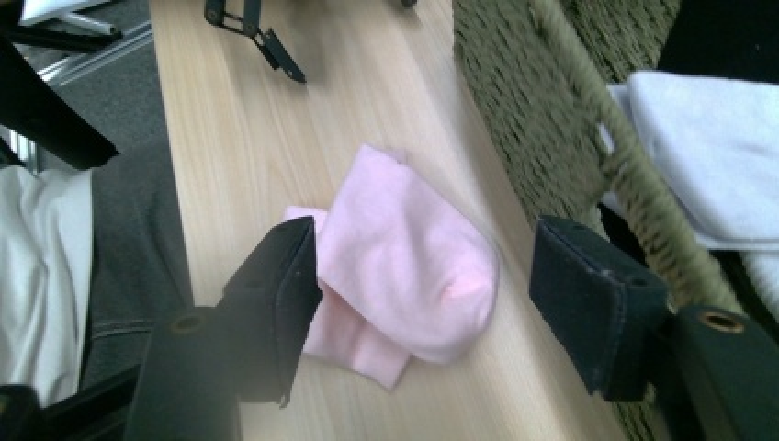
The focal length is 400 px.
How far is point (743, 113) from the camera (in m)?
0.189
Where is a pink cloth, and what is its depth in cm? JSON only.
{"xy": [406, 265], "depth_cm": 20.8}
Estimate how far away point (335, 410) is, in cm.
22.2
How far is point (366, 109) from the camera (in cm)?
27.2
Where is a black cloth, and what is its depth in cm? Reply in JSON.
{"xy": [722, 37], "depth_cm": 21.8}
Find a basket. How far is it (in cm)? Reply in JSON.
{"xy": [542, 50], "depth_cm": 14.2}
